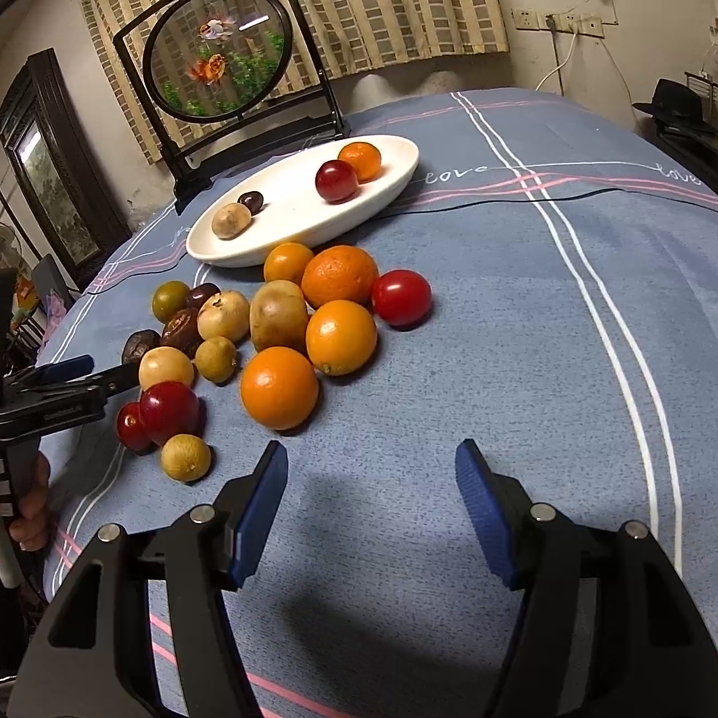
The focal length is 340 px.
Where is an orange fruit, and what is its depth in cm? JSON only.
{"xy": [278, 382], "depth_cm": 14.3}
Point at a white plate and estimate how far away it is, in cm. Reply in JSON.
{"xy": [296, 212], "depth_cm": 31.9}
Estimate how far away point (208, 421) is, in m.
0.180
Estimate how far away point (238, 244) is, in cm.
31.3
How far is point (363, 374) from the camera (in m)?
0.170
